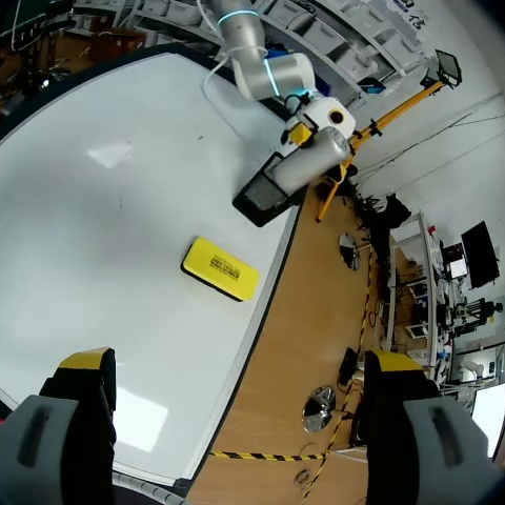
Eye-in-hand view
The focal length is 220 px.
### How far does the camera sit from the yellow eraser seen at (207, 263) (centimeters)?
30.0 cm

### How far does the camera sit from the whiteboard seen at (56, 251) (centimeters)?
21.6 cm

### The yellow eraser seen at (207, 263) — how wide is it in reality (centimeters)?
5.0 cm

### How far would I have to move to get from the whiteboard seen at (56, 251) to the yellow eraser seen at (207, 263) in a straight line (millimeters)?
214 mm

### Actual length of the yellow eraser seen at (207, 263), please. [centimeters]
11.0 cm

